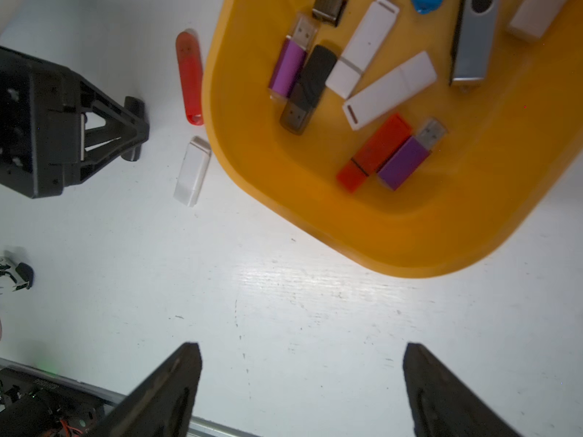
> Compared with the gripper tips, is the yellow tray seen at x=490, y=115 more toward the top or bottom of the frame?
top
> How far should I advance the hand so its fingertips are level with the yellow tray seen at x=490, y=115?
9.8 cm
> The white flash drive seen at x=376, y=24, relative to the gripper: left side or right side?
right
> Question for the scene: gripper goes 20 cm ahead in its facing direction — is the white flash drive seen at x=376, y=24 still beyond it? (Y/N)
N
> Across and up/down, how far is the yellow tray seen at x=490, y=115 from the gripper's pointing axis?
right by 11.8 cm; up by 7.3 cm
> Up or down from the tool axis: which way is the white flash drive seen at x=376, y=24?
up
